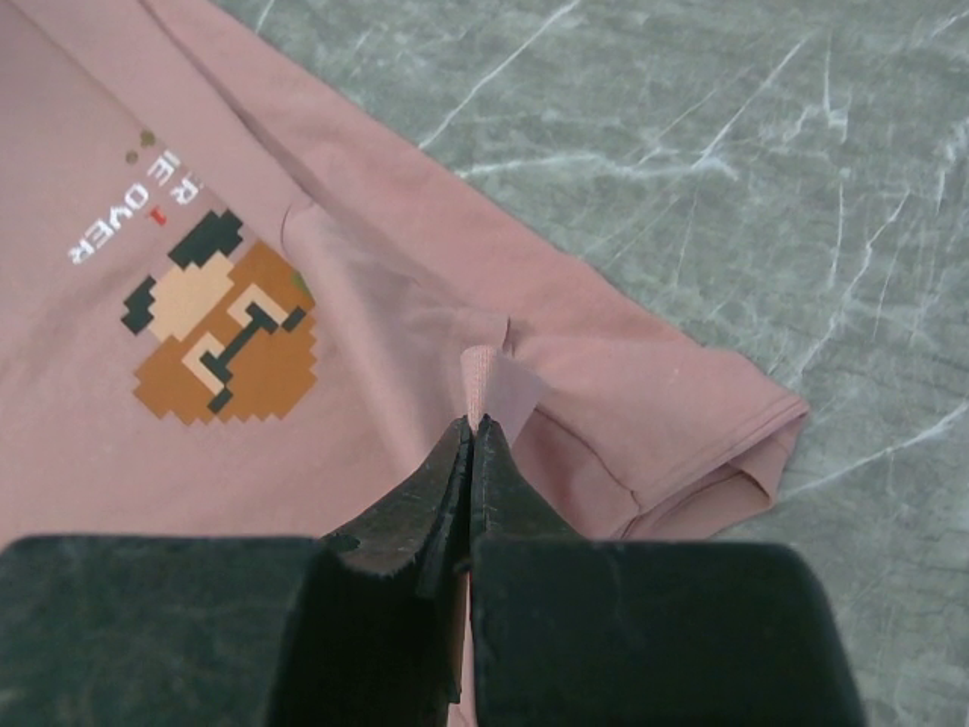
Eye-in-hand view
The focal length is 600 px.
Input: Which half, bottom or top, does the graphic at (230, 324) occupy after the frame is given a three-quarter turn clockwise?
(A) bottom (B) top
Output: A
Input: Should the operator aim the camera further left or right to push the graphic out of the frame sooner?
(A) left (B) right
Output: B
